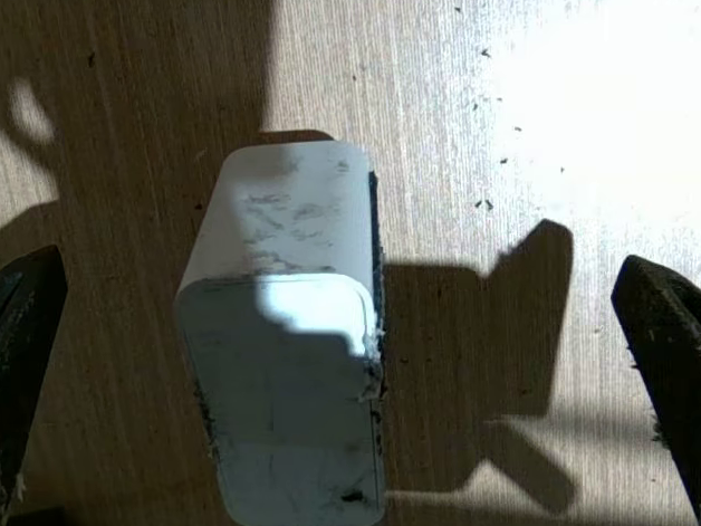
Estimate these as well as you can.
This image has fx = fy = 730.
How far is it from point (173, 419) over to point (633, 92)? Report lengths in inches.
about 4.7 inches
Estimate how far from the lens point (173, 419) is. Report lengths in inches.
about 6.6 inches
Point (109, 242) is less than 3 inches from camera, true?
no
Quick one: depth of point (414, 230)? Report lengths in inches.
about 6.1 inches
Depth to point (646, 244), please. Report lengths in inches.
about 6.1 inches
How far into the scene is point (172, 219), counting from the camera? Report lengths in inches.
about 6.0 inches
Is point (644, 231) out past 3.3 inches from the camera?
yes
